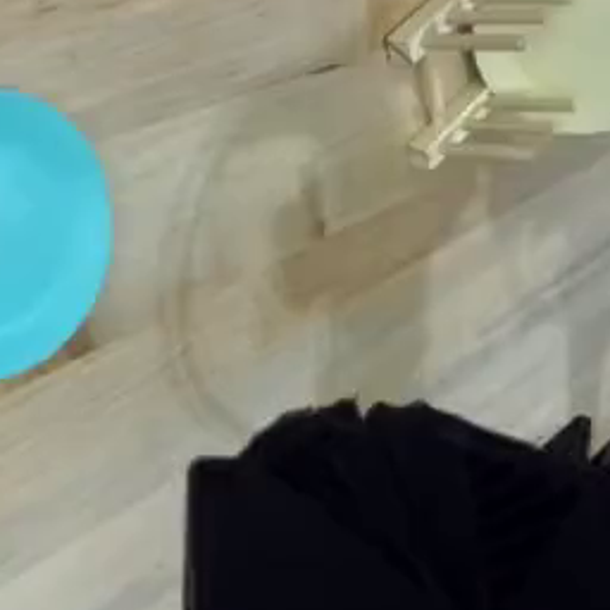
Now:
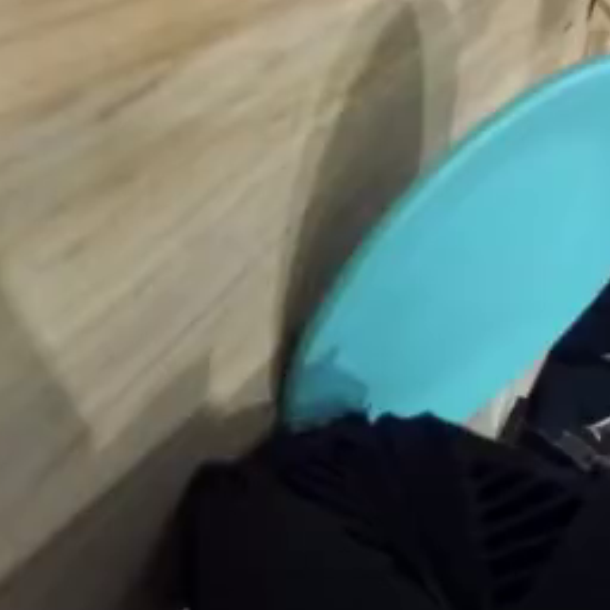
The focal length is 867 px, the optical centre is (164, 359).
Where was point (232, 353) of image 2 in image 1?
out of view
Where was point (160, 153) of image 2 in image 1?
out of view
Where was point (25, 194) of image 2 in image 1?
out of view
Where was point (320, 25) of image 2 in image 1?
out of view
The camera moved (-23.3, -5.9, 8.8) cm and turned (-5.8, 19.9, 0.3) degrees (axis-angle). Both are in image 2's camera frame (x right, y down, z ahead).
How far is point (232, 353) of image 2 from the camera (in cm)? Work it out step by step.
Same point in image 1: out of view, so can't triangulate
Depth by eye ≈ 15.7 cm
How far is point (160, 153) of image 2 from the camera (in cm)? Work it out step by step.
Same point in image 1: out of view, so can't triangulate
Depth by eye ≈ 10.7 cm
